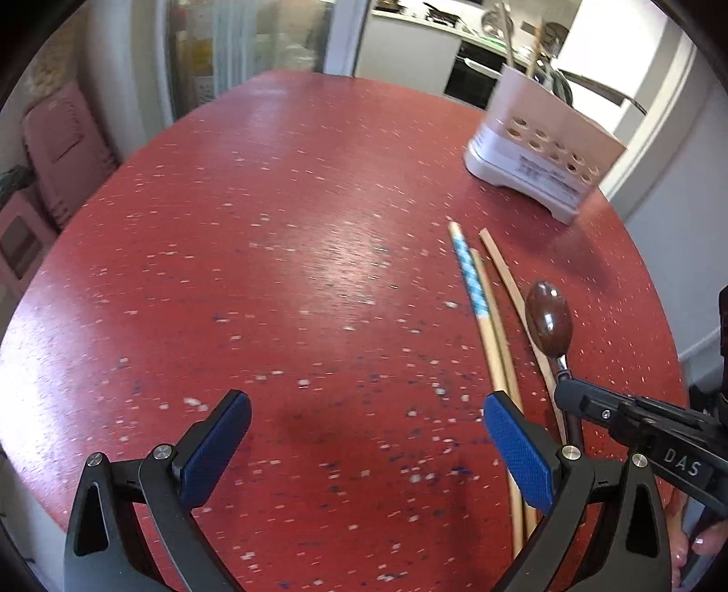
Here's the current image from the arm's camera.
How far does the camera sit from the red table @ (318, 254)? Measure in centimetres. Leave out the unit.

17.0

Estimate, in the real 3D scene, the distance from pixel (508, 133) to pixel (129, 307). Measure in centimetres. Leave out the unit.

34.4

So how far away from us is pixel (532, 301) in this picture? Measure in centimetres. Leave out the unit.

15.6

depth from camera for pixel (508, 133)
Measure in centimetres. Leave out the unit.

21.0

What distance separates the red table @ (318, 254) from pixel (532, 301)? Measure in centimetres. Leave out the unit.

13.9

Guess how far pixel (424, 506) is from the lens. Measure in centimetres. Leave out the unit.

10.8

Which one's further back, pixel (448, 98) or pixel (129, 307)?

pixel (448, 98)

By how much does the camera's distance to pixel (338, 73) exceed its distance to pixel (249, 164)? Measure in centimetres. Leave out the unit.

24.0

